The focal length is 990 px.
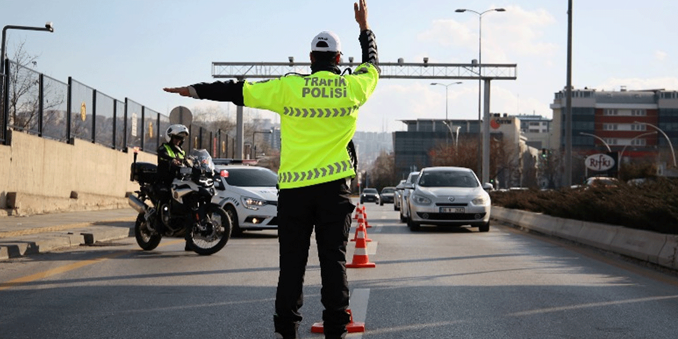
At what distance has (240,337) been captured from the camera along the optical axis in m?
6.90

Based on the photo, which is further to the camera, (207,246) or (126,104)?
(126,104)

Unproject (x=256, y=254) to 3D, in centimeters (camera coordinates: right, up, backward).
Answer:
(-119, -122, -1429)

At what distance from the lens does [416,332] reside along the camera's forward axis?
281 inches

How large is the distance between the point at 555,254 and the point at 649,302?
6183 mm

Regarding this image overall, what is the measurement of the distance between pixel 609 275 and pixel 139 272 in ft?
18.1

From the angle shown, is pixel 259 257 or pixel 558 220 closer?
pixel 259 257

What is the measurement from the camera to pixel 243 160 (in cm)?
2173

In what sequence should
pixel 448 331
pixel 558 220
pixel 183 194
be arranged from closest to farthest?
pixel 448 331 < pixel 183 194 < pixel 558 220

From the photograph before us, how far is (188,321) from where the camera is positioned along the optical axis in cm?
764

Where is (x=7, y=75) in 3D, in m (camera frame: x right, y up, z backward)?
(-7.28, 2.06, -21.75)

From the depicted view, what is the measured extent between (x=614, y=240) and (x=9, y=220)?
11.6 m

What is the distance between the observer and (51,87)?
2497 centimetres

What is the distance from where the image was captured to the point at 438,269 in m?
12.2

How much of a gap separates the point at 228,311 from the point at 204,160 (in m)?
5.81

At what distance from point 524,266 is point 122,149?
75.8ft

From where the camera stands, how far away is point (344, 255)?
20.0 ft

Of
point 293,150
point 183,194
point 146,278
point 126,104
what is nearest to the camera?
point 293,150

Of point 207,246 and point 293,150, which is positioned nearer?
point 293,150

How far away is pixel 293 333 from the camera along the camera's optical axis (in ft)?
19.9

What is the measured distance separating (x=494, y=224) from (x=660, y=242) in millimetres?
15052

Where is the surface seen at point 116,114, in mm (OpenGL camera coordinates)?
(-7380, 1838, -32938)

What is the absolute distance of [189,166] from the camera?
13.7 meters
